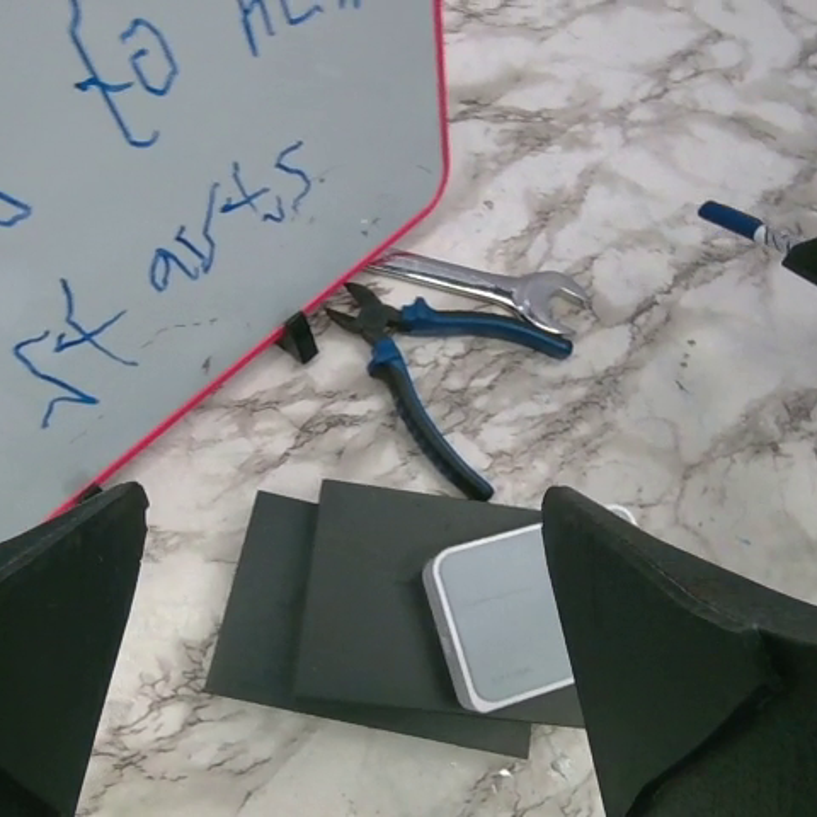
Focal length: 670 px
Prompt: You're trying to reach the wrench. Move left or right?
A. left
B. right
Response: B.

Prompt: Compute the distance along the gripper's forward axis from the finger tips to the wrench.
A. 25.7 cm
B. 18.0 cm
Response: A.

